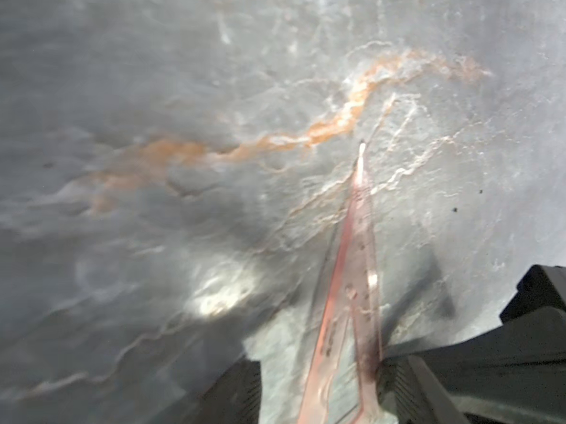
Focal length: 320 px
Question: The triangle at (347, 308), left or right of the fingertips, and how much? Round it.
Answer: 1cm to the right

